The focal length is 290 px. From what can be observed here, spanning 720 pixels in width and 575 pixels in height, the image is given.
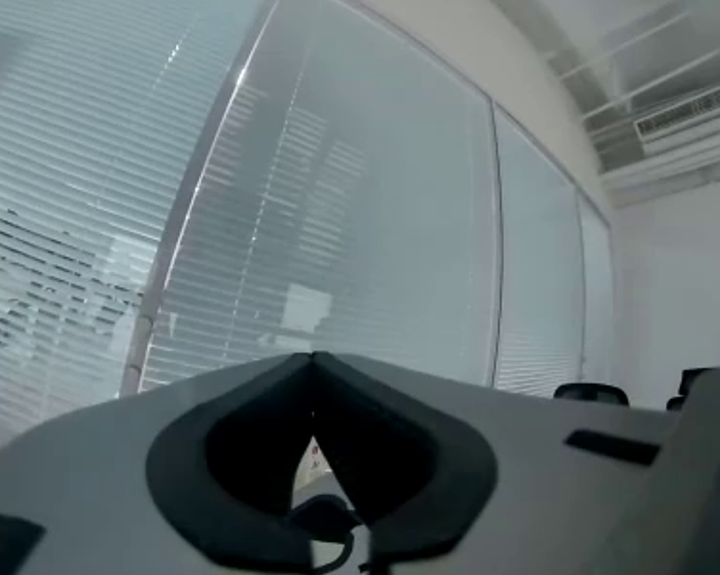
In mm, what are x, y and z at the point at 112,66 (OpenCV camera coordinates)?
(-561, -485, 384)

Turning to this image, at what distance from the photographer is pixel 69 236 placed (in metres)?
0.381

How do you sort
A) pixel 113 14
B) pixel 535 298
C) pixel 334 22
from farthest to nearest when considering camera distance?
pixel 535 298 → pixel 334 22 → pixel 113 14

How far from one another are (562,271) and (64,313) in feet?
6.783

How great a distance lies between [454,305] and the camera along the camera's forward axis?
0.978 m

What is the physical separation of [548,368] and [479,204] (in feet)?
3.102

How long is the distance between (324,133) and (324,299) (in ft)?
1.485

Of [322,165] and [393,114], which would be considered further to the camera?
[393,114]

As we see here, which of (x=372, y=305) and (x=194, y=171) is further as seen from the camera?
(x=372, y=305)

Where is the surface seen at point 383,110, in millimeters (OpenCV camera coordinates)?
(95, -577, 841)

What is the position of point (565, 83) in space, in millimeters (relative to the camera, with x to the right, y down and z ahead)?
(2160, -1884, 2177)

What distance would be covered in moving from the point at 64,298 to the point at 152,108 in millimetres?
447

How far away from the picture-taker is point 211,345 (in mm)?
550

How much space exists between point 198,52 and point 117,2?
29.4cm

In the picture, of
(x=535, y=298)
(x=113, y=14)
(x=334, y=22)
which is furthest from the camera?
(x=535, y=298)

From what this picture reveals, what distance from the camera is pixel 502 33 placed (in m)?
1.525

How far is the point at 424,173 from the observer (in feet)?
3.029

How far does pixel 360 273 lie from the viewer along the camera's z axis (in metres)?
0.766

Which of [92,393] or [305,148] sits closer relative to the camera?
[92,393]

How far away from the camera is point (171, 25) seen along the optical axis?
0.450 metres

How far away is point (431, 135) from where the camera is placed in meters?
0.965

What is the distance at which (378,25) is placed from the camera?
0.856 m

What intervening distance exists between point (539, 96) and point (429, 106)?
4.711 feet
